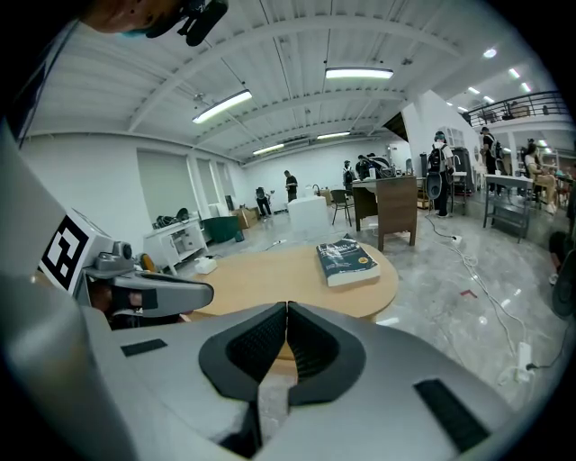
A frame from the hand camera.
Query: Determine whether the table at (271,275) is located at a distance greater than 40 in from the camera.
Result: No.
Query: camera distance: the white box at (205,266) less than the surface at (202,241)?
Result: Yes.
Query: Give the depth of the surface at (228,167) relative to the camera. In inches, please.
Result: Around 180 in.
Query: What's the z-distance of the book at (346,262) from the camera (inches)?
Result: 18 in from the camera.
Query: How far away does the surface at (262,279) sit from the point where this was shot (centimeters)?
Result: 55 cm or so.
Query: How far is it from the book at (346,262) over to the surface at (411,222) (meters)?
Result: The distance is about 1.32 m.
